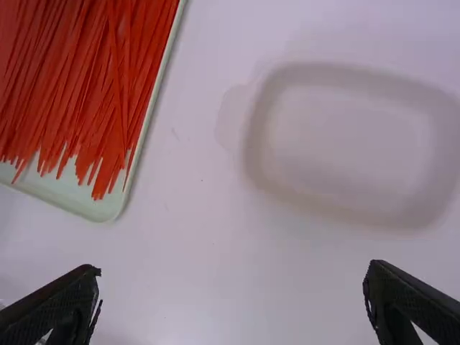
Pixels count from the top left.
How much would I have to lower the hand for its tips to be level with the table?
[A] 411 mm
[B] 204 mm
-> B
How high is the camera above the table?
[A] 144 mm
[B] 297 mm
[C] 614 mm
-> B
